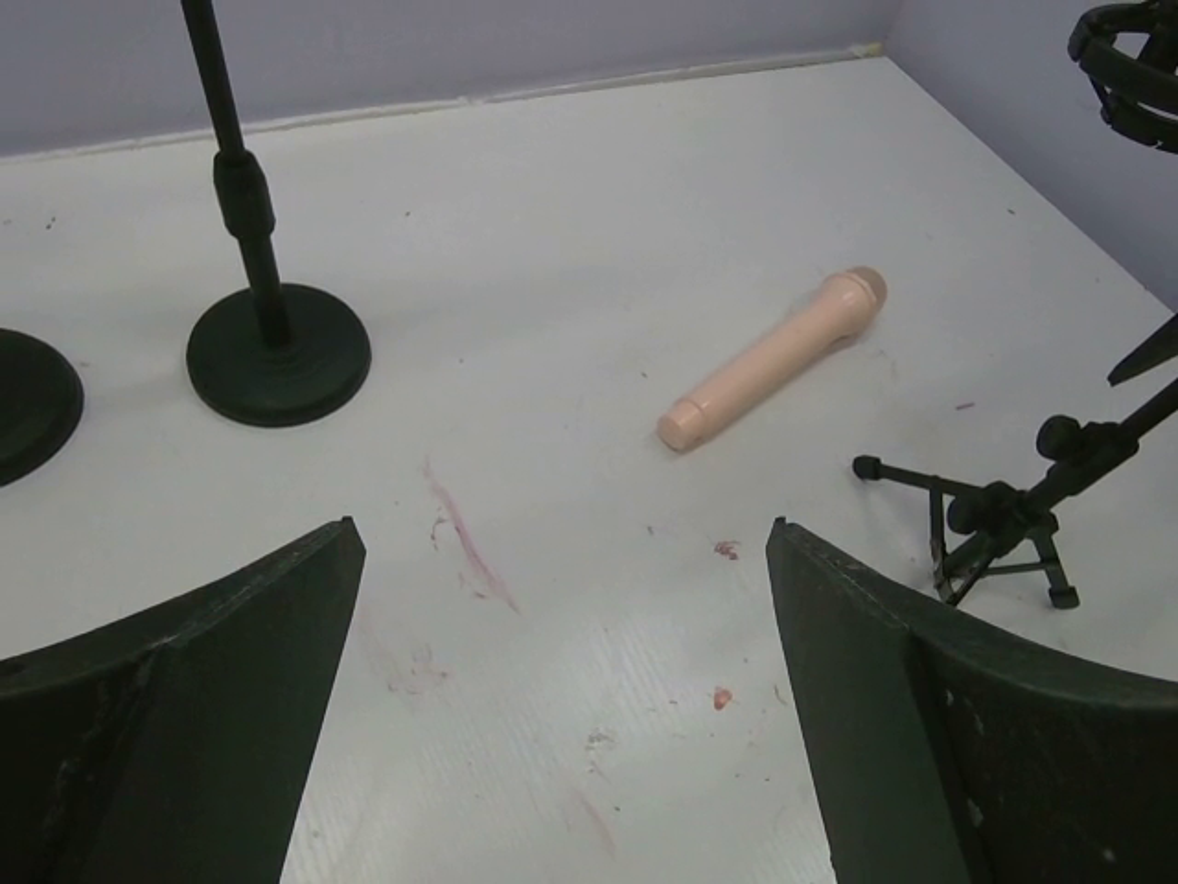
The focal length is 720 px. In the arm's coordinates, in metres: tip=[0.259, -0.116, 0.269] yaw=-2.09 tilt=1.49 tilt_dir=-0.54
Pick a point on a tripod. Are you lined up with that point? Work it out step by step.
Tripod: at (1000, 516)
Spot straight below the gripper: (490, 782)
Gap right in the image ≈ 0.265 m
Gap up in the image ≈ 0.125 m
Image right, in the arm's axes = (cos(yaw), sin(yaw)) = (cos(-2.09), sin(-2.09)) = (-0.496, -0.868)
Image up, in the arm's axes = (-sin(yaw), cos(yaw)) = (0.868, -0.496)
Move = gap right × image right + gap up × image up = 0.265 × (-0.496, -0.868) + 0.125 × (0.868, -0.496) = (-0.023, -0.292) m
New position = tip + move = (0.259, -0.116) + (-0.023, -0.292) = (0.236, -0.408) m
Distance to move = √((-0.023)² + (-0.292)²) = 0.293 m
Lined up (within 0.02 m)? 0.293 ≥ 0.02, so no
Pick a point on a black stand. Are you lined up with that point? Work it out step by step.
Black stand: at (280, 350)
Spot straight below the gripper: (490, 782)
Gap right in the image ≈ -0.150 m
Gap up in the image ≈ 0.240 m
Image right, in the arm's axes = (cos(yaw), sin(yaw)) = (cos(-2.09), sin(-2.09)) = (-0.496, -0.868)
Image up, in the arm's axes = (-sin(yaw), cos(yaw)) = (0.868, -0.496)
Move = gap right × image right + gap up × image up = -0.150 × (-0.496, -0.868) + 0.240 × (0.868, -0.496) = (0.283, 0.011) m
New position = tip + move = (0.259, -0.116) + (0.283, 0.011) = (0.542, -0.105) m
Distance to move = √(0.283² + 0.011²) = 0.283 m
Lined up (within 0.02 m)? 0.283 ≥ 0.02, so no
